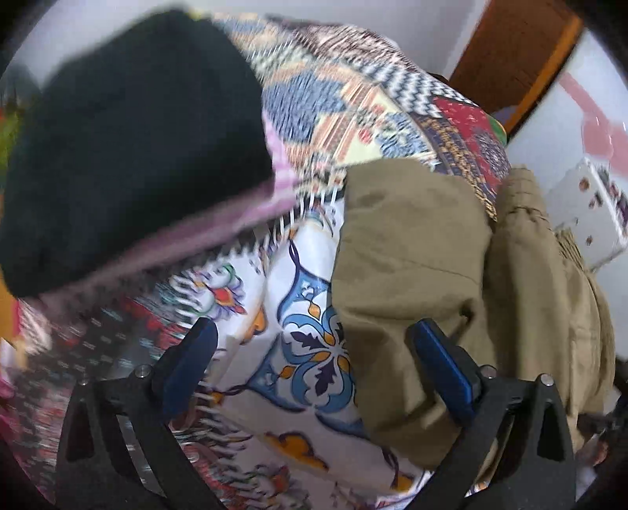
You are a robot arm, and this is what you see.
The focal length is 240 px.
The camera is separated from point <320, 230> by 16.8 cm.
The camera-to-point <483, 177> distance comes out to 22.2 cm.
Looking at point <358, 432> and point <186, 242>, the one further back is point <186, 242>.
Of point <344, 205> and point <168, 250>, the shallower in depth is point <168, 250>.
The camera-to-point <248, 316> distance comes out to 16.4 cm.
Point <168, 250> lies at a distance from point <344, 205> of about 12.9 cm.
